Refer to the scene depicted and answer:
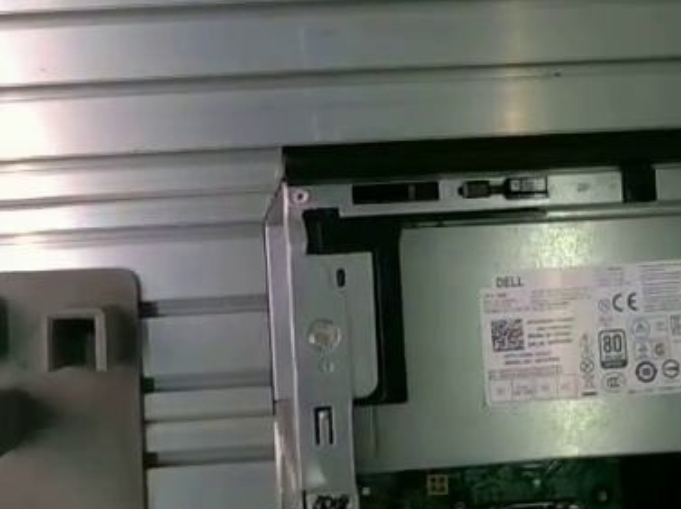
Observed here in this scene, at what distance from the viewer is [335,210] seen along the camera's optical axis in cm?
21.7

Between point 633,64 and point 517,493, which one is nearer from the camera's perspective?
point 517,493

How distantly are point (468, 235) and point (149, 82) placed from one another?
0.218 meters

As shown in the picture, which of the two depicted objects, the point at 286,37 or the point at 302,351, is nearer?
the point at 302,351

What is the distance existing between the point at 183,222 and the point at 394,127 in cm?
12.4

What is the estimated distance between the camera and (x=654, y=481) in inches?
15.18

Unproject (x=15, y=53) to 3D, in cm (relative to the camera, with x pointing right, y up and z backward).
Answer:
(-17.3, 10.8, -36.5)

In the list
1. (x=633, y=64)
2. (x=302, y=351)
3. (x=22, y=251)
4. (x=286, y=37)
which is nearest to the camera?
(x=302, y=351)

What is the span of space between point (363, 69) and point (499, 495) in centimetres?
23.4

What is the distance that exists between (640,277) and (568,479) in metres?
0.179

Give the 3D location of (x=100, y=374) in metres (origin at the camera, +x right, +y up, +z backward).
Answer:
(-0.124, -0.062, -0.358)

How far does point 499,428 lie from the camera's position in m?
0.233

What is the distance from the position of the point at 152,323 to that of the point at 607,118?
27.1cm

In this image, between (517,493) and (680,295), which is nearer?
(680,295)

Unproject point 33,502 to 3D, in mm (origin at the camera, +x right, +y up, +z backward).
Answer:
(-157, -128, -349)

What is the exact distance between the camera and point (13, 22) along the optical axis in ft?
1.199

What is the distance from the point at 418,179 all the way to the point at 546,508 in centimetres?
23.2

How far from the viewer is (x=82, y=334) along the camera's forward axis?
0.348 meters

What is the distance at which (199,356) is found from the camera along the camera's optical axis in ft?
1.220

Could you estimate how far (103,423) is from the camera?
0.357 m

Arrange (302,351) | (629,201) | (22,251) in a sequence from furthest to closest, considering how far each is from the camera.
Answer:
(22,251) → (629,201) → (302,351)

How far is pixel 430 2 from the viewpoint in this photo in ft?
1.306

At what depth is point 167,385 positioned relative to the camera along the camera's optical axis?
1.211 feet
